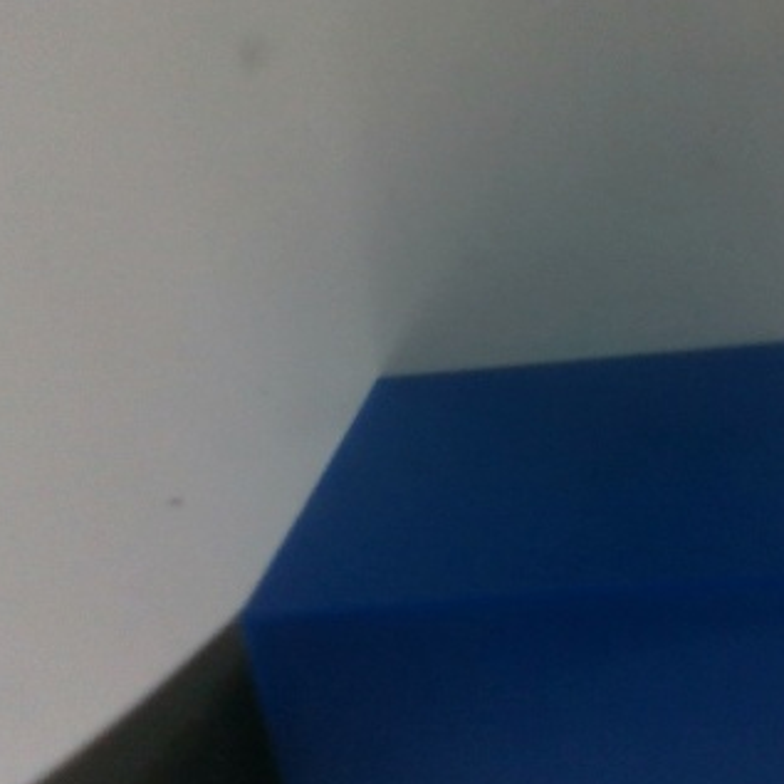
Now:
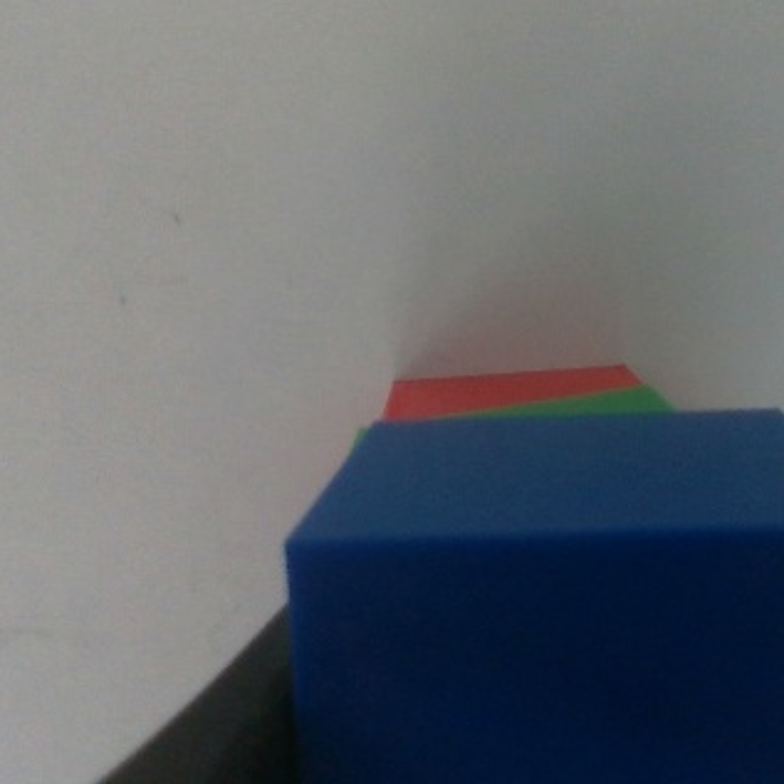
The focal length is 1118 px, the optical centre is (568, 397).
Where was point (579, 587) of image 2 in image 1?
moved
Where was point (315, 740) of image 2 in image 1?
on the gripper
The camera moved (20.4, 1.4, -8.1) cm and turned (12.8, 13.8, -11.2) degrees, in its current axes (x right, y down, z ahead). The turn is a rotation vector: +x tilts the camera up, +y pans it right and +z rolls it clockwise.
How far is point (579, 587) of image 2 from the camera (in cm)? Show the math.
Same point in image 1: it moved, so can't triangulate
Depth ≈ 9.5 cm
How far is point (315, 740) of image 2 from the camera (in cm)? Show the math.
Same point in image 1: it moves with the camera, so can't triangulate
Depth ≈ 9.4 cm
